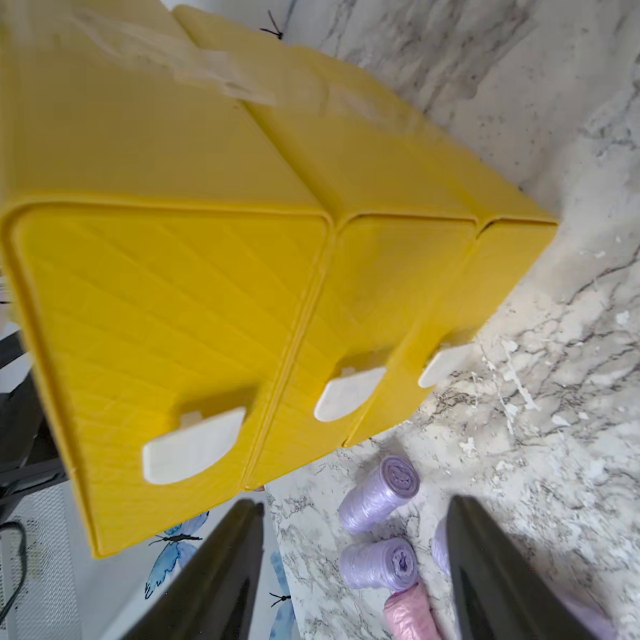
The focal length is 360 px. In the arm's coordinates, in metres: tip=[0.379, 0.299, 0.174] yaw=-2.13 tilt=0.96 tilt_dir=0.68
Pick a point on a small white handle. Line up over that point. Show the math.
Small white handle: at (184, 452)
Where the gripper would land: (599, 383)
Gap right in the image ~ -0.063 m
Gap up in the image ~ -0.002 m
Image right, in the arm's axes = (cos(yaw), sin(yaw)) = (cos(-2.13), sin(-2.13)) = (-0.531, -0.848)
Image up, in the arm's axes = (-sin(yaw), cos(yaw)) = (0.848, -0.531)
Move = gap right * image right + gap up * image up = -0.063 * (-0.531, -0.848) + (-0.002) * (0.848, -0.531) = (0.032, 0.054) m
Goal = tip + move = (0.379, 0.299) + (0.032, 0.054) = (0.411, 0.353) m
Distance to move = sqrt(0.032**2 + 0.054**2) = 0.063 m
Lined up to begin with (within 0.02 m)? 0.063 >= 0.02, so no
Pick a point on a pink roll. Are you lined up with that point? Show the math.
Pink roll: at (408, 612)
Where the gripper would land: (599, 383)
Gap right in the image ~ -0.109 m
Gap up in the image ~ -0.224 m
Image right, in the arm's axes = (cos(yaw), sin(yaw)) = (cos(-2.13), sin(-2.13)) = (-0.531, -0.848)
Image up, in the arm's axes = (-sin(yaw), cos(yaw)) = (0.848, -0.531)
Move = gap right * image right + gap up * image up = -0.109 * (-0.531, -0.848) + (-0.224) * (0.848, -0.531) = (-0.132, 0.211) m
Goal = tip + move = (0.379, 0.299) + (-0.132, 0.211) = (0.247, 0.510) m
Distance to move = sqrt((-0.132)**2 + 0.211**2) = 0.249 m
Lined up (within 0.02 m)? 0.249 >= 0.02, so no
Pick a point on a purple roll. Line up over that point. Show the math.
Purple roll: at (387, 489)
Where the gripper would land: (599, 383)
Gap right in the image ~ -0.127 m
Gap up in the image ~ -0.118 m
Image right, in the arm's axes = (cos(yaw), sin(yaw)) = (cos(-2.13), sin(-2.13)) = (-0.531, -0.848)
Image up, in the arm's axes = (-sin(yaw), cos(yaw)) = (0.848, -0.531)
Move = gap right * image right + gap up * image up = -0.127 * (-0.531, -0.848) + (-0.118) * (0.848, -0.531) = (-0.033, 0.170) m
Goal = tip + move = (0.379, 0.299) + (-0.033, 0.170) = (0.346, 0.469) m
Distance to move = sqrt((-0.033)**2 + 0.170**2) = 0.173 m
Lined up to begin with (within 0.02 m)? 0.173 >= 0.02, so no
